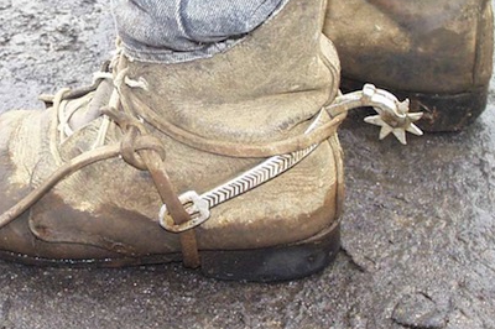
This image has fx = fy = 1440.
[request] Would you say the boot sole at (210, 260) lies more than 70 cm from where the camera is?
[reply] yes
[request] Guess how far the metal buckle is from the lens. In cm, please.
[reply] 91.8 cm
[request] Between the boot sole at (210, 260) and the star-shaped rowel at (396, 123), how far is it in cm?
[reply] 15.7 cm
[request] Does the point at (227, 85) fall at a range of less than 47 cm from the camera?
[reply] no
